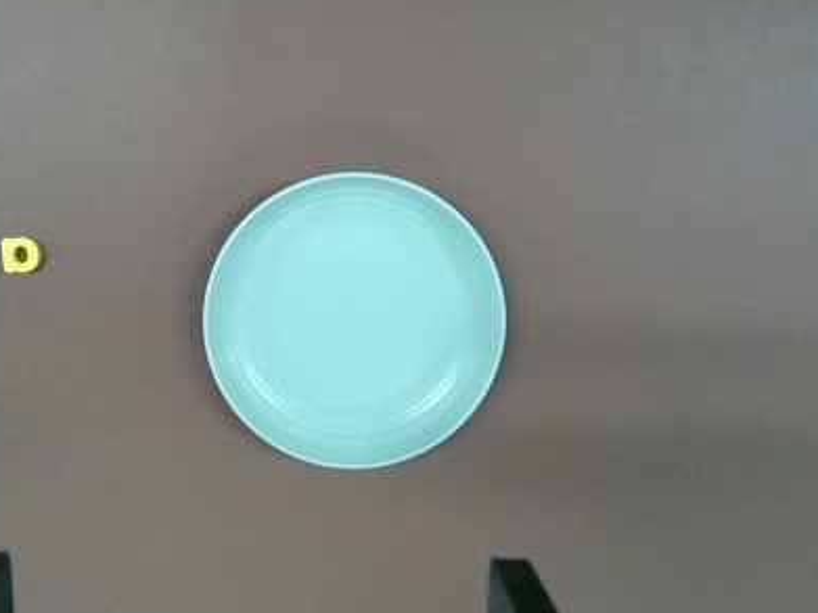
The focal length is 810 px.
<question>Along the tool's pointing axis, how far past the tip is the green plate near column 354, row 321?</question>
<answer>38.8 cm along the approach axis.</answer>
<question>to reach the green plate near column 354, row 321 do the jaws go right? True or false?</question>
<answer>true</answer>
